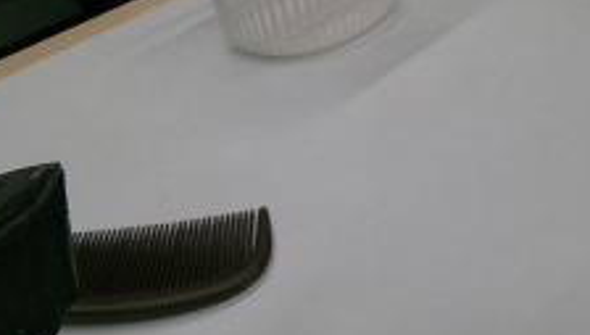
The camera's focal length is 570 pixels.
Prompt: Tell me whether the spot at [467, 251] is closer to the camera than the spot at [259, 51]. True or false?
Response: true

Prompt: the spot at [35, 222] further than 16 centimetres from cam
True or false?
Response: false

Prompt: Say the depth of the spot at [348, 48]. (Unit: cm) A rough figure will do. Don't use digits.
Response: thirty-five centimetres

